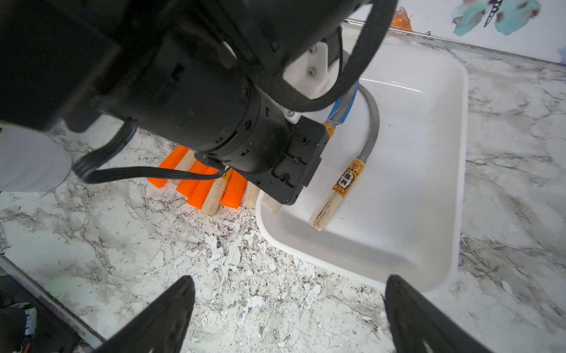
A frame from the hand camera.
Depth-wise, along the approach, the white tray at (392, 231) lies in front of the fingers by 17.6 centimeters.
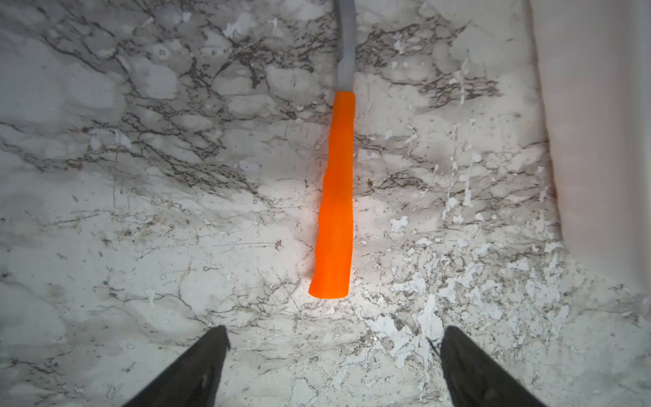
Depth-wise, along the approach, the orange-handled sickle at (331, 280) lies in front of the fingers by 7.0 centimeters.
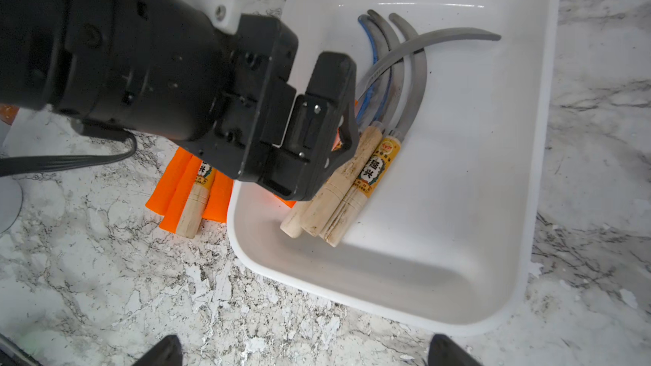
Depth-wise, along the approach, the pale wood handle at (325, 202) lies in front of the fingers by 17.7 centimeters.
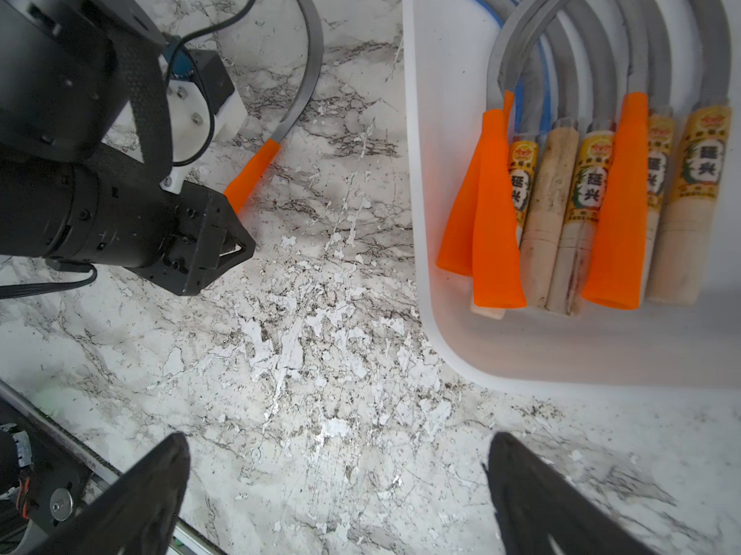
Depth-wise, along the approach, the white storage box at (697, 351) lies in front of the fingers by 10.5 centimeters.
